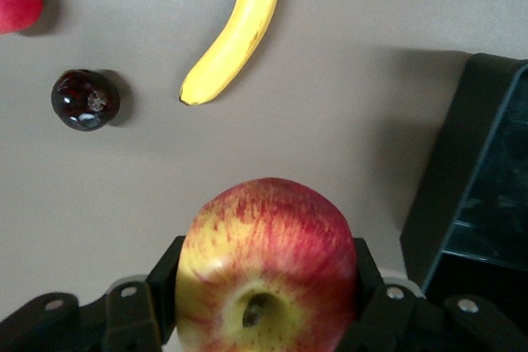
- nearest pick (the apple, the small dark fruit): the apple
- measured depth of the yellow banana: 34 cm
- gripper opening for the small dark fruit: 6 cm
- camera depth of the black box: 29 cm
